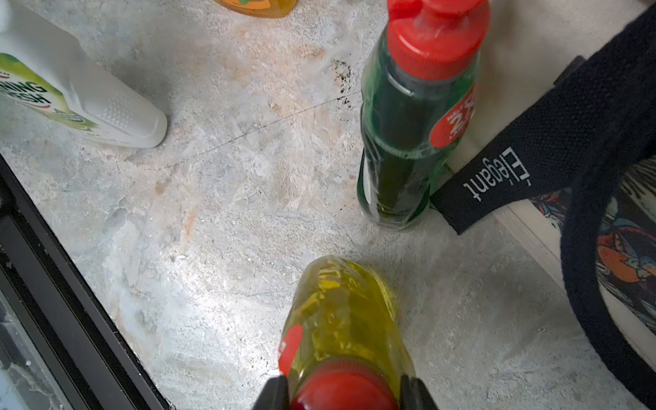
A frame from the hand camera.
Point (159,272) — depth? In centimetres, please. 29.5 cm.
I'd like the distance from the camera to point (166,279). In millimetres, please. 293 mm.
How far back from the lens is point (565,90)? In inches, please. 4.9 in.
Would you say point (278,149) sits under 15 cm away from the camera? Nope.
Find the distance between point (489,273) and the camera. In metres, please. 0.265 m.
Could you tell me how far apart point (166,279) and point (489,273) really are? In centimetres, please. 26.8 cm.
